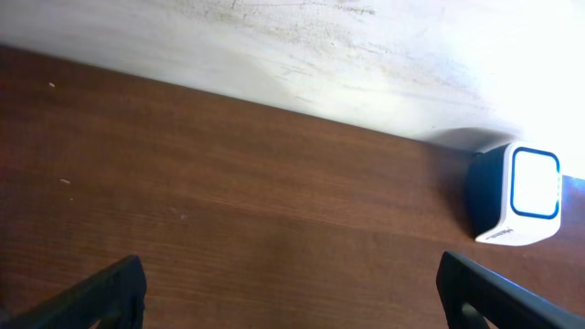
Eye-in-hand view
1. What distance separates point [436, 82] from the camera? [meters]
0.350
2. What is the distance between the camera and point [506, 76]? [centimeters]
32.9
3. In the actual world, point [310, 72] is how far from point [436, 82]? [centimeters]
15.0
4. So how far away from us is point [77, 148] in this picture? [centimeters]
33.2
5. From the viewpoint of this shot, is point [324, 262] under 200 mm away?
No
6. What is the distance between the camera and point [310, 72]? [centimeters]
35.8
